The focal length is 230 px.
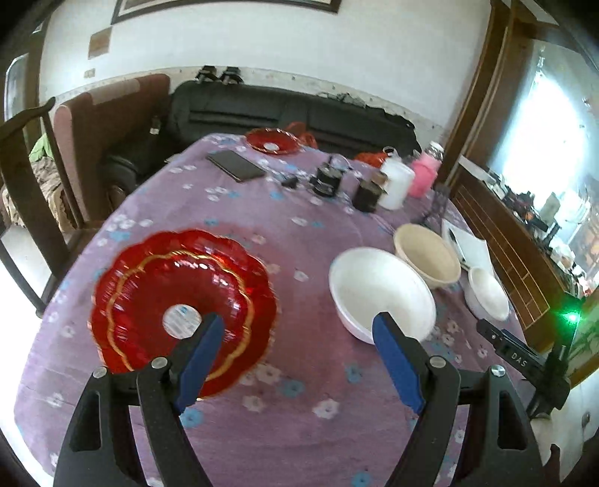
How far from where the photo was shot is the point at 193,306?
238mm

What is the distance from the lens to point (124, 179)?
37.28 inches

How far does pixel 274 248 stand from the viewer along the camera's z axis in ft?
1.121

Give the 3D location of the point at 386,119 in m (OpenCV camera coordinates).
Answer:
(0.634, -0.962, 1.376)

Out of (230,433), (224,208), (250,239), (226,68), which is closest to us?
(230,433)

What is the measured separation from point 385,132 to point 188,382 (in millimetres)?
1701

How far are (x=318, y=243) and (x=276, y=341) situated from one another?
18.3 centimetres

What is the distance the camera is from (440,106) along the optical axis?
1339 millimetres

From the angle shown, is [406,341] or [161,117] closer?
[406,341]

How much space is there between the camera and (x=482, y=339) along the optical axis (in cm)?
29.8

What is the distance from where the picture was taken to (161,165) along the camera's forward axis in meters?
1.105

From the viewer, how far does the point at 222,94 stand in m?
1.188

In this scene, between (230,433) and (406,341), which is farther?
(230,433)

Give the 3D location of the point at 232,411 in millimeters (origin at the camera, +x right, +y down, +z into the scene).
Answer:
(-62, 150, 173)

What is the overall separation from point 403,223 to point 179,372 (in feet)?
1.746

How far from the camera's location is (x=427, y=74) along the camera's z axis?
117.1cm

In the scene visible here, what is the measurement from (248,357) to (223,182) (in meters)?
0.364

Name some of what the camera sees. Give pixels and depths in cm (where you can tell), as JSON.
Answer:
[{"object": "phone", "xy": [236, 165], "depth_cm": 49.7}, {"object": "chair", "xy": [34, 180]}, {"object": "purple flowered tablecloth", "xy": [311, 374], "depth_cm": 22.1}, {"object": "beige bowl", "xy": [426, 254], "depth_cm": 41.1}, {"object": "smaller-looking white bowl", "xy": [486, 296], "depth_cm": 36.3}]
